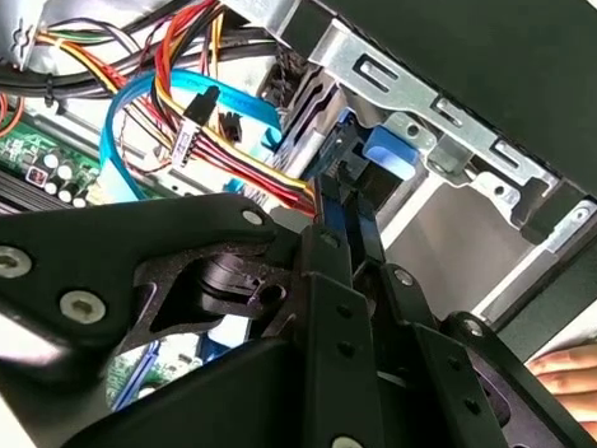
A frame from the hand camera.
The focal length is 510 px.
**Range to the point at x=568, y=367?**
roughly 38.6 centimetres

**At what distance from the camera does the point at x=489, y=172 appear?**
roughly 15.9 centimetres

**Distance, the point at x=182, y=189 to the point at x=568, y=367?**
roughly 32.2 centimetres

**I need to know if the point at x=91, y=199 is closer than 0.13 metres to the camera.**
no

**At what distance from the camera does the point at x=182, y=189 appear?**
roughly 32.4 centimetres

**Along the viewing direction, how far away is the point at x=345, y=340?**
roughly 8.5 centimetres

